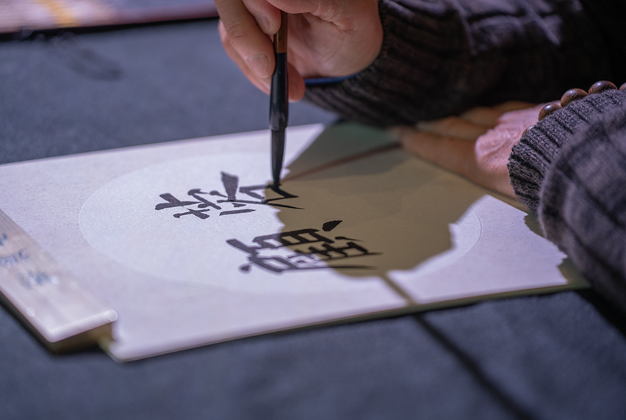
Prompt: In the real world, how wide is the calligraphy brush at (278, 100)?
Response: 0.5 inches.

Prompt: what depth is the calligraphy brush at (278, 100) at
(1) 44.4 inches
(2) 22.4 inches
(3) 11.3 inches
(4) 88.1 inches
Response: (2) 22.4 inches

